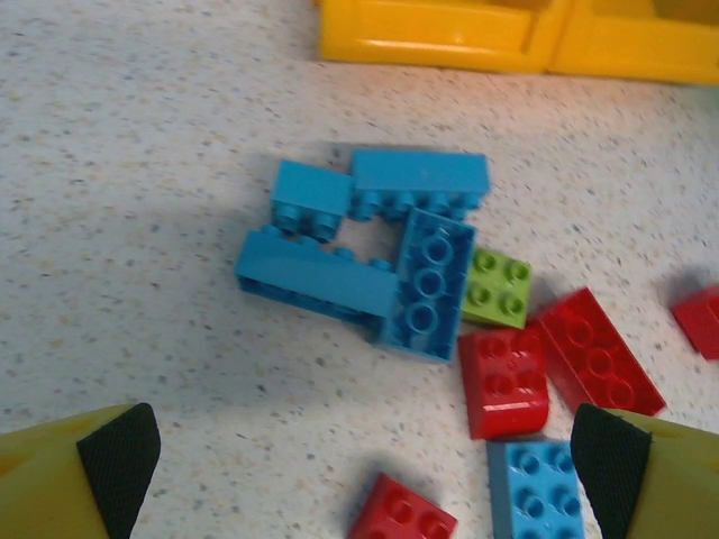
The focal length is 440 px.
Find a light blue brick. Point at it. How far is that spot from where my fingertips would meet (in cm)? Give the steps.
Where the fingertips would meet: at (365, 429), depth ≈ 9.3 cm
Light blue brick: at (310, 195), depth ≈ 18.3 cm
Forward = object depth - fingertip depth = 18.3 - 9.3 = 9.0 cm
Right of the fingertips ≈ -2.2 cm
Down from the fingertips ≈ -6.5 cm
Straight-line distance = √(forward² + right² + down²) = √(9.0² + (-2.2)² + (-6.5)²) = 11.3 cm
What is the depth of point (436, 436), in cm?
19.7
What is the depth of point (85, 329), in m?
0.183
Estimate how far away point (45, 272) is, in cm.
18.6
